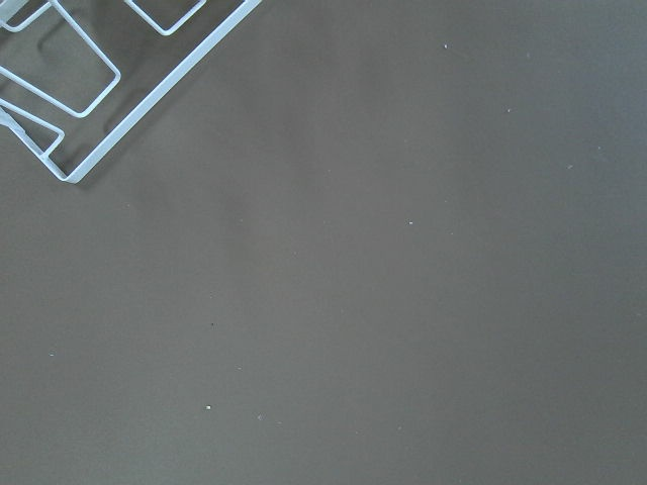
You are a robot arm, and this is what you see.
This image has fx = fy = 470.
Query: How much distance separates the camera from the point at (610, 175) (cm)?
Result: The camera is 34.0 cm from the point at (610, 175).
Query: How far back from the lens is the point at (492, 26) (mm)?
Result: About 344 mm.
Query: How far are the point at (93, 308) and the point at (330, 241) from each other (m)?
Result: About 0.183 m.
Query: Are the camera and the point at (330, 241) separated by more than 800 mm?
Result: No
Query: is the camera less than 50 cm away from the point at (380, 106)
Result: Yes
